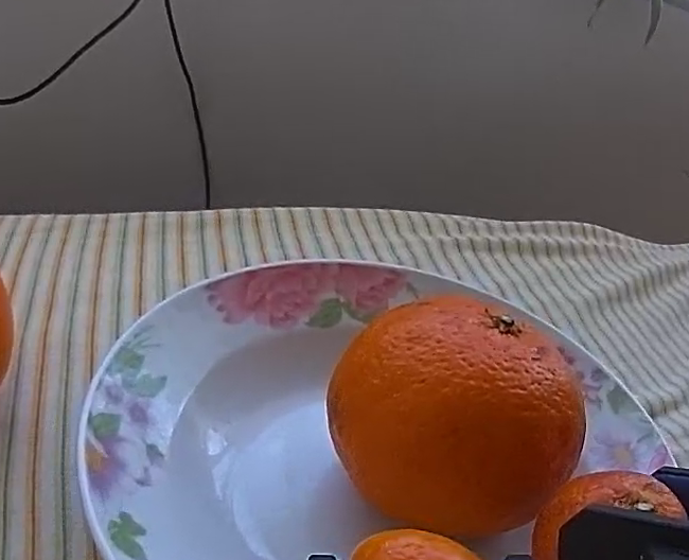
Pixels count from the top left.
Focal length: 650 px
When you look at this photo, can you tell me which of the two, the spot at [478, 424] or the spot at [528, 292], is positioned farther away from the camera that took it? the spot at [528, 292]
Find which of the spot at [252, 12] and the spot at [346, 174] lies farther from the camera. the spot at [346, 174]
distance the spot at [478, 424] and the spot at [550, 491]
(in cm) roughly 3.0 centimeters
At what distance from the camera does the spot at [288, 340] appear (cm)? roughly 22.4 centimeters
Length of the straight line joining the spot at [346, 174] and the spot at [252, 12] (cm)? roughly 16.3 centimeters
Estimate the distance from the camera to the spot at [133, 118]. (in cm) roughly 47.5 centimeters
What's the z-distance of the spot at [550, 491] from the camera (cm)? roughly 15.6 centimeters
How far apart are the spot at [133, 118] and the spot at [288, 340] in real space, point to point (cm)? roughly 32.5 centimeters
